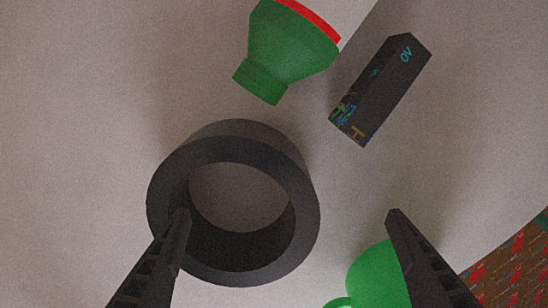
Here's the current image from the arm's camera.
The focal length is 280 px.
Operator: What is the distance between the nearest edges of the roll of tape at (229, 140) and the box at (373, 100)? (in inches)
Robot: ~1 inch
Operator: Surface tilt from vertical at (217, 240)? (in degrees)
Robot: ~0 deg
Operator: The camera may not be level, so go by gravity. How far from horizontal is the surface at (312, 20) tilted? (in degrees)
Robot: ~7 deg
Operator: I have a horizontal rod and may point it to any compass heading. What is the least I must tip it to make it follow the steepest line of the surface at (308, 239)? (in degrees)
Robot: ~0 deg
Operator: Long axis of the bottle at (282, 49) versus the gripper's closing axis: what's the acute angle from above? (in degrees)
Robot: ~56 deg
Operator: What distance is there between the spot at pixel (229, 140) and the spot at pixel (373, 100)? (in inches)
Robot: ~3 inches
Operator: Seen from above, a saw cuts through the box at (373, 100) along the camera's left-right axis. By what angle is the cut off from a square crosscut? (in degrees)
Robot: ~37 deg
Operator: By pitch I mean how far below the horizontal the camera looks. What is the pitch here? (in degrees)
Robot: ~72 deg
